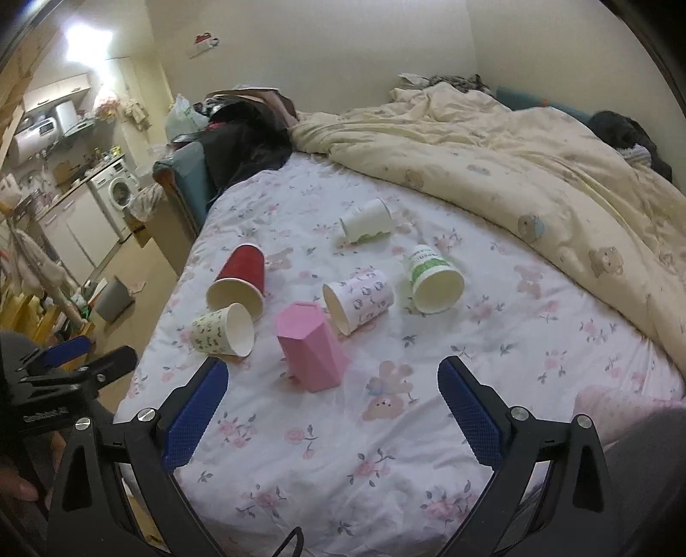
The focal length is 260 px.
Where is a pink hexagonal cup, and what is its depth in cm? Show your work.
Pixel: (315, 356)
Edge pixels: (286, 360), (333, 334)
Size in pixels = √((333 - 286)² + (360 - 334)²) = 54 px
Real size ≈ 5.5 cm
Distance from the camera = focal length × real size / size in pixels = 260 × 5.5 / 54 = 26.5 cm
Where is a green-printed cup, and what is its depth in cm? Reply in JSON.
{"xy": [437, 285], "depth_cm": 31.1}
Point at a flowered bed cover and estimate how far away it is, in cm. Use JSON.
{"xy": [370, 463], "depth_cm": 20.4}
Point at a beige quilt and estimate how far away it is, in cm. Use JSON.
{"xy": [532, 171], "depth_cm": 42.7}
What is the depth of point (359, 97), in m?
1.29
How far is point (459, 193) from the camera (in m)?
0.45
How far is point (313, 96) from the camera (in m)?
1.29
